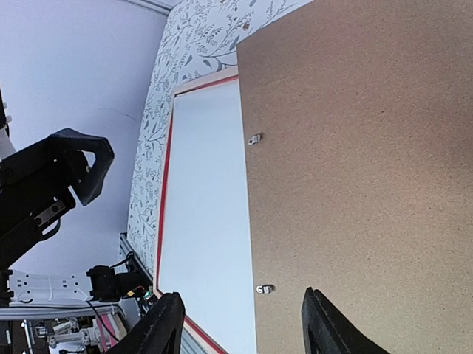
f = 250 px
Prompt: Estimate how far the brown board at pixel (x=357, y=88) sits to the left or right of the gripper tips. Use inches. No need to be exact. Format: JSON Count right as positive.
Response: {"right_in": 4}

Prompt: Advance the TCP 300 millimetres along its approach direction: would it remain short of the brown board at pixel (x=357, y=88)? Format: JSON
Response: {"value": false}

